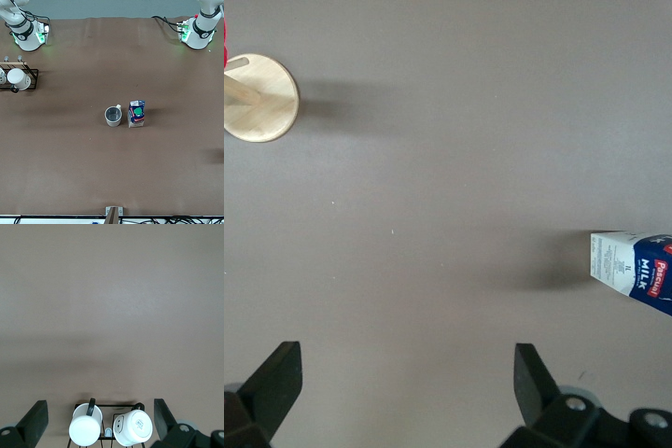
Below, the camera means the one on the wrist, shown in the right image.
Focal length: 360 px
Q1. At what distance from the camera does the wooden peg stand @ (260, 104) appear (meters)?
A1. It's about 0.517 meters away.

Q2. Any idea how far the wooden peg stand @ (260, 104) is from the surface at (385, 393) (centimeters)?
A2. Around 50.0 centimeters, point to point.

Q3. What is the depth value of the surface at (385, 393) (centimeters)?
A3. Close to 60.2 centimeters.

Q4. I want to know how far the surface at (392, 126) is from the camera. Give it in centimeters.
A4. Roughly 54.6 centimeters.

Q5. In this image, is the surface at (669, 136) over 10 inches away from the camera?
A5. yes

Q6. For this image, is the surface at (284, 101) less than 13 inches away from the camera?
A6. no

